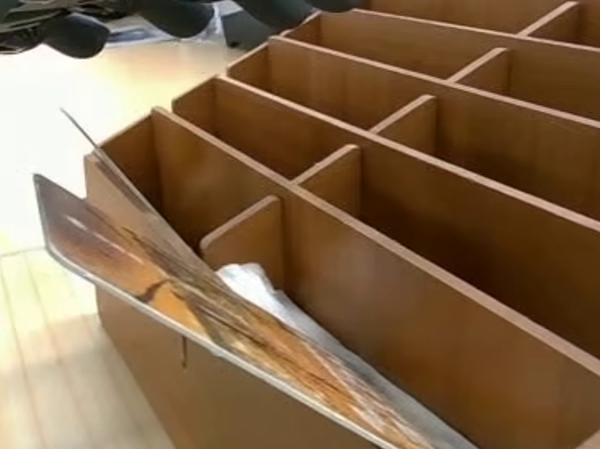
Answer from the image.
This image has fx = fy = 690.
Find the real distance, not the image one, between the spot at column 493, row 152 and the spot at column 591, row 139. (in m) Answer: 0.025
Estimate the camera's range to the spot at column 493, row 152. (in m) Answer: 0.164
Next: the spot at column 156, row 163 or the spot at column 591, row 139, which is closer to the camera? Answer: spot at column 591, row 139
What distance is the spot at column 535, row 139 from the camera at in m? Answer: 0.154
What is the Euclidean distance between the spot at column 535, row 139 and the spot at column 156, row 163 in m? Answer: 0.135
